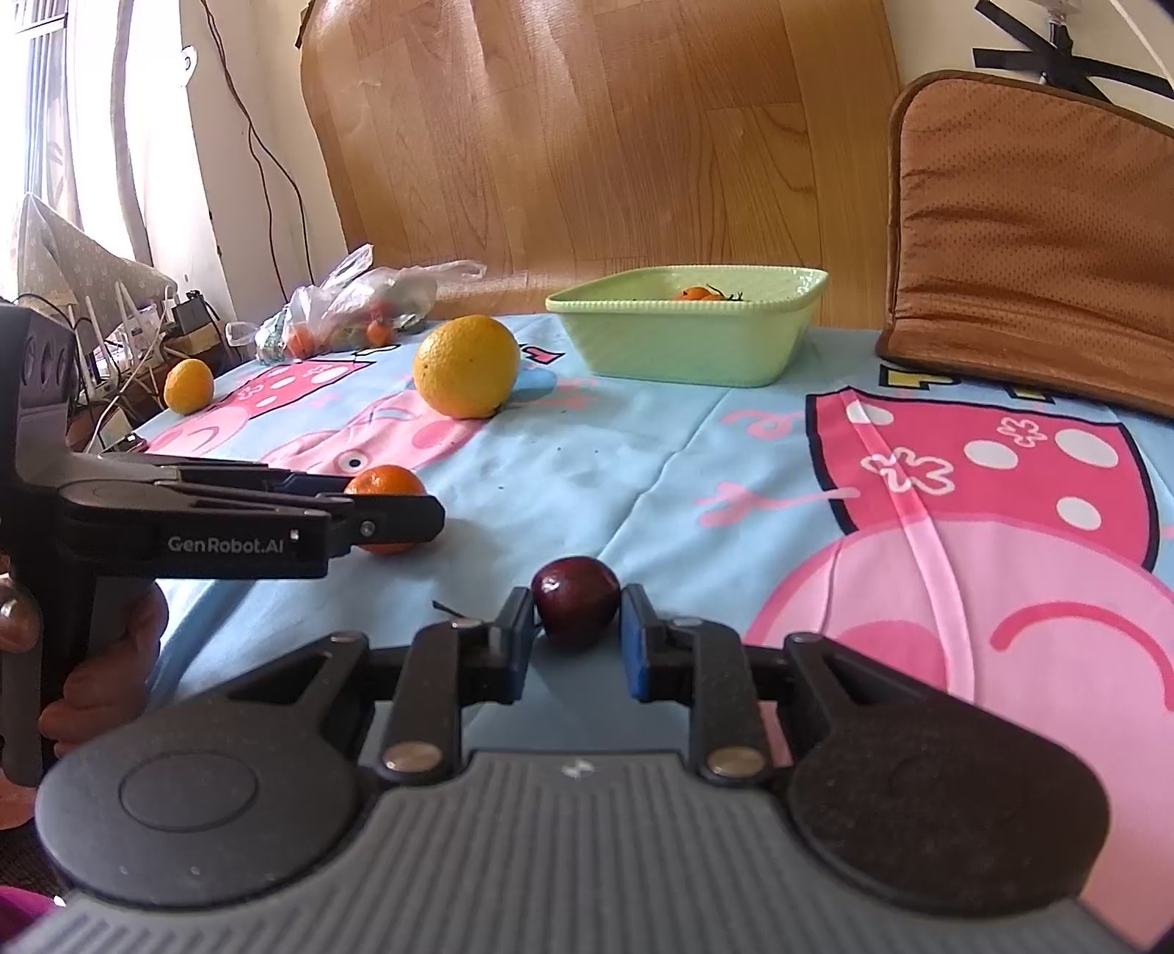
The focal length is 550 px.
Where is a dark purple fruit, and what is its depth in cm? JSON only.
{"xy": [577, 591], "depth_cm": 14.2}
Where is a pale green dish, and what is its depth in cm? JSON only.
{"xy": [625, 323], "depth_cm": 31.9}
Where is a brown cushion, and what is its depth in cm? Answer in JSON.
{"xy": [1021, 293], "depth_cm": 32.4}
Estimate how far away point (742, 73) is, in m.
0.36
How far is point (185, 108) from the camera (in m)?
0.58
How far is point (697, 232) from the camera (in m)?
0.49
